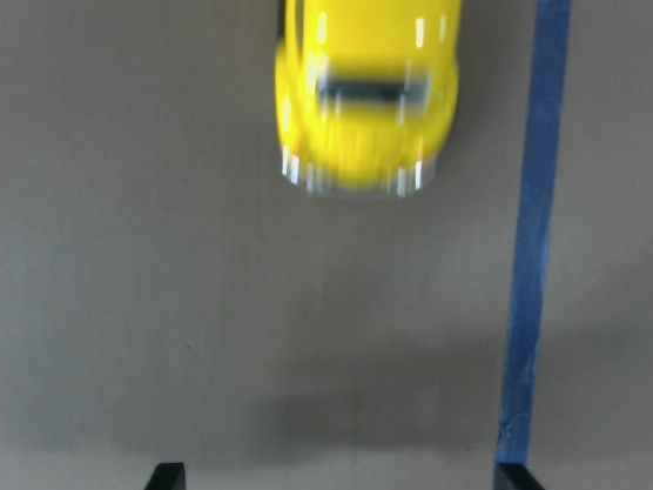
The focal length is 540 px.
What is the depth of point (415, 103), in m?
0.134
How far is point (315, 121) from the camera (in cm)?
13.9
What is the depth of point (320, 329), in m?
0.169
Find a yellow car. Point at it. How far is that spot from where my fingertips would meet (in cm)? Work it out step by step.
Where the fingertips would meet: at (336, 479), depth ≈ 16.0 cm
Yellow car: at (368, 67), depth ≈ 12.8 cm
Ahead = object depth - fingertip depth = 12.8 - 16.0 = -3.2 cm
Right of the fingertips ≈ 0.5 cm
Down from the fingertips ≈ -10.9 cm
Total distance = sqrt(ahead^2 + right^2 + down^2) = sqrt((-3.2)^2 + 0.5^2 + (-10.9)^2) = 11.4 cm
